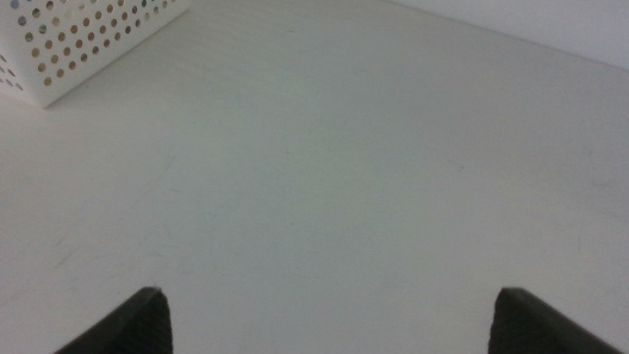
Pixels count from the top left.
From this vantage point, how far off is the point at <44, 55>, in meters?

0.512 meters.

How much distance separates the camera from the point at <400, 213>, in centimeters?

41.8 centimeters.

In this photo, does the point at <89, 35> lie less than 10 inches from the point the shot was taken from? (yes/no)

No.

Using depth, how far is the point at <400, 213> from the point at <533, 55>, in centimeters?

26.0 centimeters.

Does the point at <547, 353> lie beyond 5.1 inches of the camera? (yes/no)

No.

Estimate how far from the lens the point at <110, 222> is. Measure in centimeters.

42.7 centimeters.

